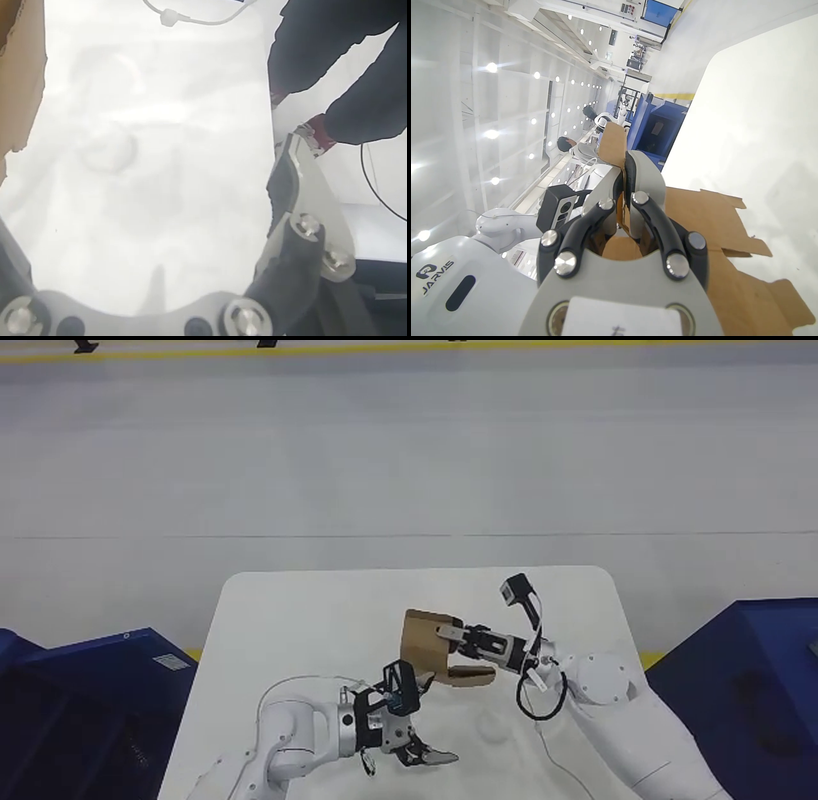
Question: How far does the camera sit from pixel x=229, y=172?
(A) 36.7 cm
(B) 65.9 cm
Answer: (A) 36.7 cm

Question: which of pixel x=249, y=91 and pixel x=177, y=209 does the camera see from farther away
(A) pixel x=249, y=91
(B) pixel x=177, y=209
Answer: (A) pixel x=249, y=91

Question: Depth ordering question: pixel x=401, y=232 in front of pixel x=233, y=252 relative to the camera?
(A) No
(B) Yes
Answer: (A) No

Question: Estimate how far from the lens pixel x=257, y=288 is.
(A) 7.7 cm
(B) 15.6 cm
Answer: (A) 7.7 cm

Question: What is the depth value of pixel x=101, y=284?
(A) 27.8 cm
(B) 6.4 cm
(C) 10.5 cm
(D) 17.1 cm
Answer: (A) 27.8 cm

Question: Tell me the distance between pixel x=177, y=209 and pixel x=257, y=288.
(A) 6.1 cm
(B) 25.6 cm
(C) 12.5 cm
(D) 52.5 cm
Answer: (B) 25.6 cm

Question: Between pixel x=229, y=172 and pixel x=249, y=91, what's the distance?
(A) 4.1 cm
(B) 2.3 cm
(C) 13.4 cm
(D) 7.4 cm
Answer: (C) 13.4 cm

